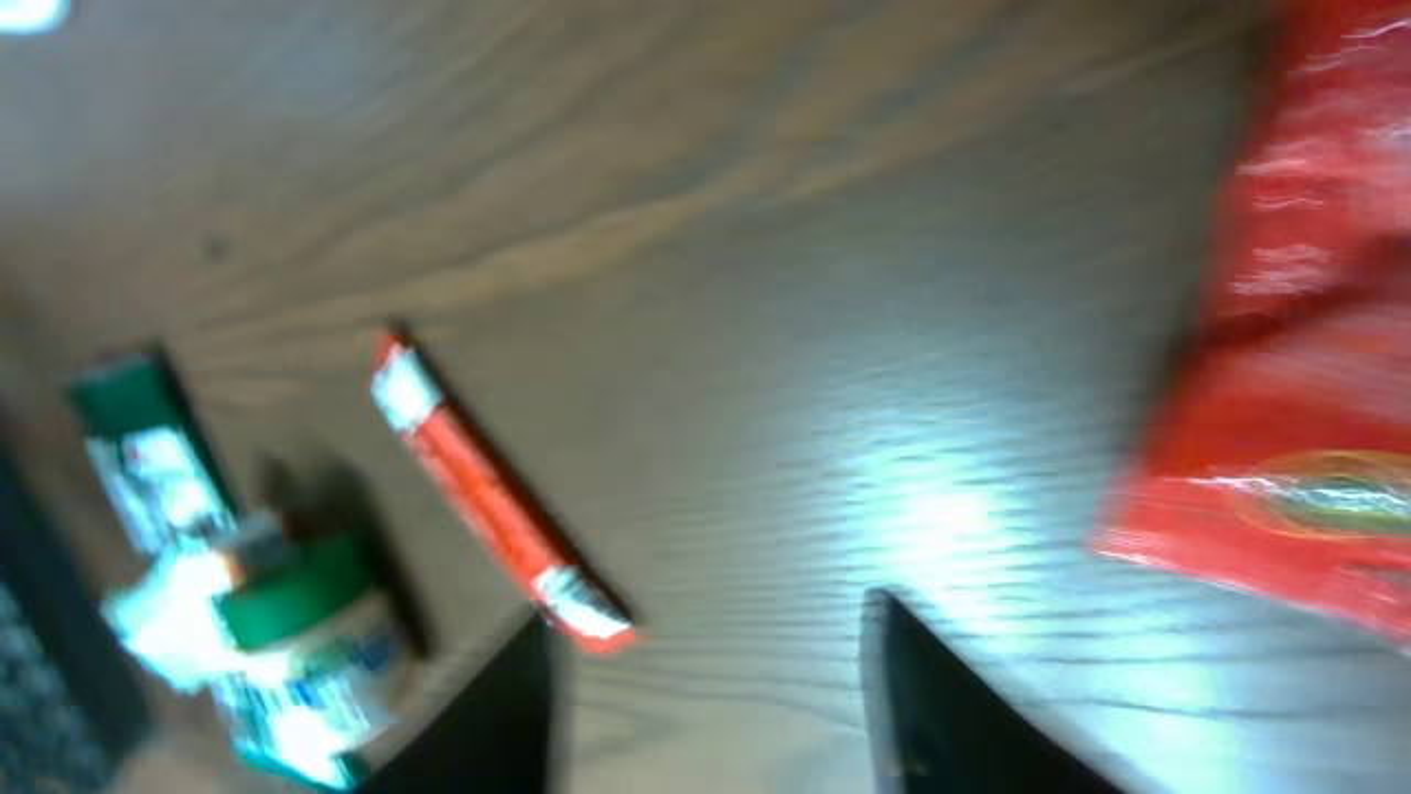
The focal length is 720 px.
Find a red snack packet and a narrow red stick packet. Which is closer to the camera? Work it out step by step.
Red snack packet: pixel (1262, 506), depth ~ 14.8 cm
Narrow red stick packet: pixel (532, 552), depth ~ 28.3 cm
Depths: 14.8 < 28.3
Answer: red snack packet
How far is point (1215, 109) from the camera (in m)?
0.147
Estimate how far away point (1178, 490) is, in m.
0.161
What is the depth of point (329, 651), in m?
0.316
